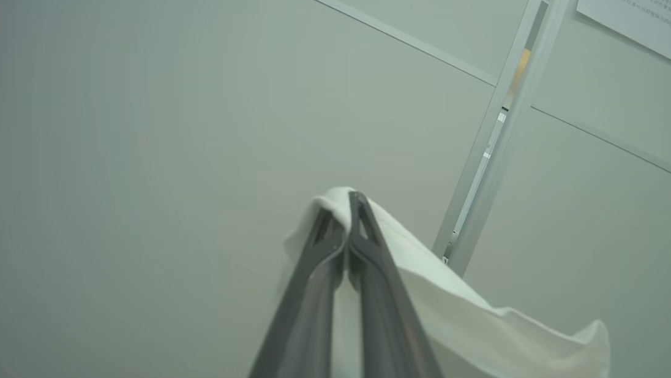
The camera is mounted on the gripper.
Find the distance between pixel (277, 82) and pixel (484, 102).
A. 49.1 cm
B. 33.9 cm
B. 33.9 cm
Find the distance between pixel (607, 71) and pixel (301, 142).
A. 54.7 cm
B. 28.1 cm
A. 54.7 cm
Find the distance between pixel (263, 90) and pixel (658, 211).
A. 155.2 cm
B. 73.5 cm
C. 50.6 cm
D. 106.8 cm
B. 73.5 cm
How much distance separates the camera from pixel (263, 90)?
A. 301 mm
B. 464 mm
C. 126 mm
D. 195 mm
B. 464 mm
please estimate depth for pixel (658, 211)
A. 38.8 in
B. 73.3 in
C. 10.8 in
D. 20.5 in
D. 20.5 in
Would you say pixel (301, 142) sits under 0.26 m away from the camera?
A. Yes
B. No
B. No
